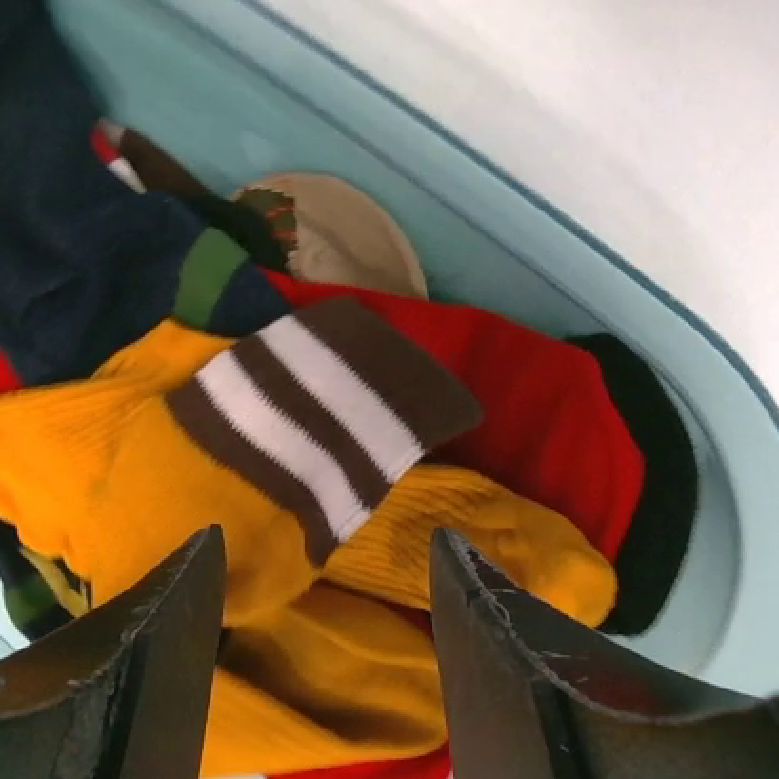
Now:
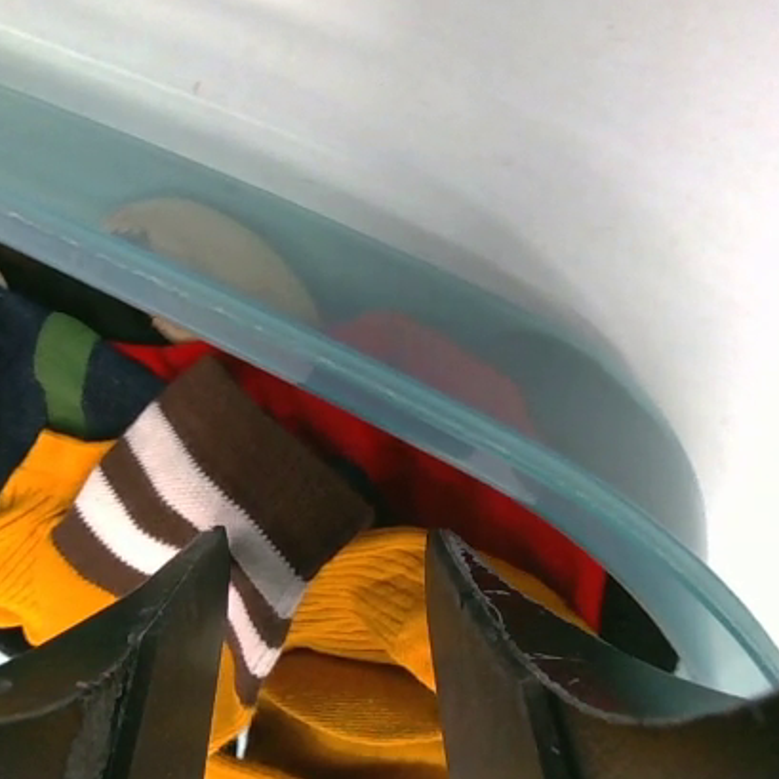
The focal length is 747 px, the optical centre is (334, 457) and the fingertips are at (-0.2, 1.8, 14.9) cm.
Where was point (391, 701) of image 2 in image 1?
[399, 631]
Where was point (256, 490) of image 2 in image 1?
[392, 380]
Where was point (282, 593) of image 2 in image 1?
[397, 458]
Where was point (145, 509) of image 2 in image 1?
[274, 386]
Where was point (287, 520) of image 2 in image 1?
[416, 404]
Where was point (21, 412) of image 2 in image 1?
[148, 300]
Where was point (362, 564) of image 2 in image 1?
[416, 496]
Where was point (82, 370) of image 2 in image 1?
[227, 277]
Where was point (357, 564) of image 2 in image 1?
[411, 495]
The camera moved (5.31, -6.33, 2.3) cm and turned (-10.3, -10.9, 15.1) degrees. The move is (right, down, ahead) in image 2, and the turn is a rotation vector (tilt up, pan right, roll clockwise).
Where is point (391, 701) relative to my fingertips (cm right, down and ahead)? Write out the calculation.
In image 1: (399, 631)
Lens distortion: small
Without the rotation = (399, 631) rotated by (10.3, 10.9, -15.1) degrees = (569, 457)
Parallax in y = 457 − 701 = -244 px
Pixels from centre = 457 − 457 = 0 px
Depth = (focal length × move down − pixels from centre × move ahead) ÷ parallax = (747 × (-6.33) − 0 × 2.3) ÷ (-244) = (-4728.51 − 0) ÷ (-244) = -4728.51 ÷ (-244) = 19.4 cm
Right of the camera = (x − centre x) × depth ÷ focal length = (391 − 334) × 19.4 ÷ 747 = 1.5 cm
Down from the camera = (y − centre y) × depth ÷ focal length = (701 − 457) × 19.4 ÷ 747 = 6.3 cm
Offset = (right, down, depth) − fingertips = (1.5, 6.3, 19.4) − (-0.2, 1.8, 14.9) = (1.7, 4.5, 4.5) cm
Would closing now pinch that exact spot? no
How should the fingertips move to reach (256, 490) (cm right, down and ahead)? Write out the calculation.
In image 1: (392, 380)
Lens distortion: small
Without the rotation = (392, 380) rotated by (10.3, 10.9, -15.1) degrees = (500, 204)
Parallax in y = 204 − 490 = -286 px
Pixels from centre = 204 − 457 = -253 px
Depth = (focal length × move down − pixels from centre × move ahead) ÷ parallax = (747 × (-6.33) − (-253) × 2.3) ÷ (-286) = (-4728.51 − (-581.9)) ÷ (-286) = -4146.61 ÷ (-286) = 14.5 cm
Right of the camera = (x − centre x) × depth ÷ focal length = (256 − 334) × 14.5 ÷ 747 = -1.5 cm
Down from the camera = (y − centre y) × depth ÷ focal length = (490 − 457) × 14.5 ÷ 747 = 0.6 cm
Offset = (right, down, depth) − fingertips = (-1.5, 0.6, 14.5) − (-0.2, 1.8, 14.9) = (-1.3, -1.2, -0.4) cm
Would closing now pinch that exact spot? maybe
